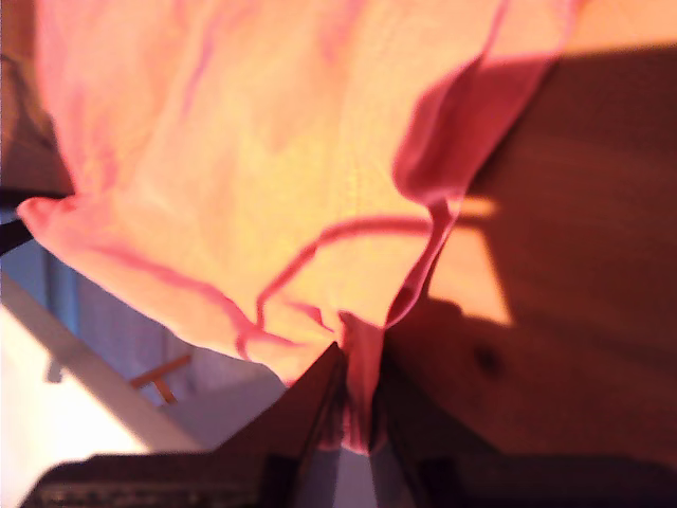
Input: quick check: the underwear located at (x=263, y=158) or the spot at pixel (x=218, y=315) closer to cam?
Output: The underwear located at (x=263, y=158)
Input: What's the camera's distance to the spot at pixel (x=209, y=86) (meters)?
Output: Approximately 0.154 m
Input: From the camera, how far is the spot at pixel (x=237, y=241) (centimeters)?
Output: Approximately 16.3 cm
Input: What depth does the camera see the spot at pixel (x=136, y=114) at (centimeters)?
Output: Approximately 19.5 cm
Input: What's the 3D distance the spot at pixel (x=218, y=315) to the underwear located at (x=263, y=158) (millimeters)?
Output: Approximately 60 mm
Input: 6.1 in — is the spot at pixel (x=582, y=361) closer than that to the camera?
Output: Yes
